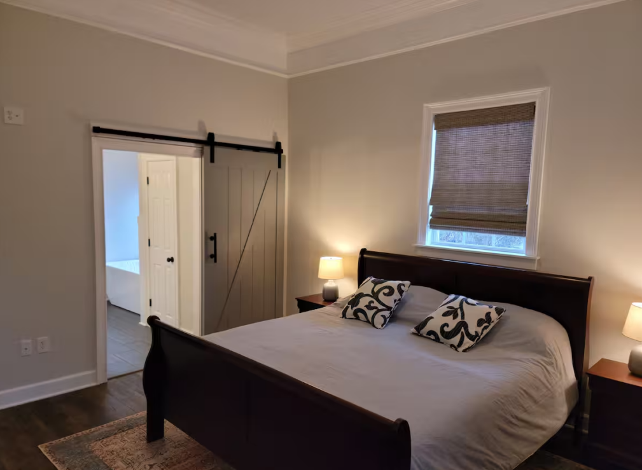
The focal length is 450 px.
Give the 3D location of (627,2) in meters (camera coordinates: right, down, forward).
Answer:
(1.86, -1.41, 2.75)

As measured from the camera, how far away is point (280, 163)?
479 cm

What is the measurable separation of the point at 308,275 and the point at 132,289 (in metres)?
2.47

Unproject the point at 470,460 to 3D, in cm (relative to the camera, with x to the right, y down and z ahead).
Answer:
(63, 95, 190)

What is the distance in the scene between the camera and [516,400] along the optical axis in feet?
7.50

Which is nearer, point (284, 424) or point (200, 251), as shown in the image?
point (284, 424)

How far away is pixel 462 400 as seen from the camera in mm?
2081

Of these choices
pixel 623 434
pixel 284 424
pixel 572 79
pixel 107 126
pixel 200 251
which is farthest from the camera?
pixel 200 251

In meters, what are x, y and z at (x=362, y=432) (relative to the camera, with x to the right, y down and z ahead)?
(0.15, 0.71, 1.62)

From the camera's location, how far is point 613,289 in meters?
2.88

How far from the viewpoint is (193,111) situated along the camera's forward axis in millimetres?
4075

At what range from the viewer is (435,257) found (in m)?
3.71

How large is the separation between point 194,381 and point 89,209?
1.79 metres

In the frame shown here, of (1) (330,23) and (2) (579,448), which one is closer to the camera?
(2) (579,448)

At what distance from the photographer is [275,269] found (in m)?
4.90

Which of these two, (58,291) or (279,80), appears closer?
(58,291)

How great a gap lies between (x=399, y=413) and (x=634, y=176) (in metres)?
2.13

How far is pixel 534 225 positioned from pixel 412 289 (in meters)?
0.99

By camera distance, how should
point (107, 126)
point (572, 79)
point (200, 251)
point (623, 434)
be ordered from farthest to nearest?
point (200, 251), point (107, 126), point (572, 79), point (623, 434)

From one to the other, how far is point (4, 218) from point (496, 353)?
3348 millimetres

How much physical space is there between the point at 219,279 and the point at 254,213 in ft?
2.49

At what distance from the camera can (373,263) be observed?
158 inches

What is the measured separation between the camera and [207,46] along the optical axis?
4.09 m
